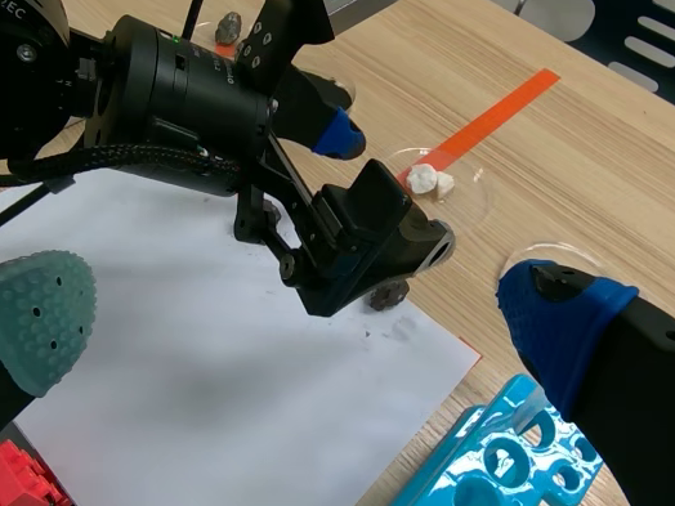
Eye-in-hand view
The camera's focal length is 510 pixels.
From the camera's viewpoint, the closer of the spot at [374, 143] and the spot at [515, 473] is the spot at [515, 473].
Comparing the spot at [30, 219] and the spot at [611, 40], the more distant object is the spot at [611, 40].
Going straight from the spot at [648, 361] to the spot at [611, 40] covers 48.3 in.
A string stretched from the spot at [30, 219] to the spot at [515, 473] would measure 12.8 in.
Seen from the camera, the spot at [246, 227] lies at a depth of 8.6 in.
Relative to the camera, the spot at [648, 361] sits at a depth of 3.0 in.
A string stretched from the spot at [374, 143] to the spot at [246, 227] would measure 8.8 in.
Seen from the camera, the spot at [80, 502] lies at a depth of 9.5 in.
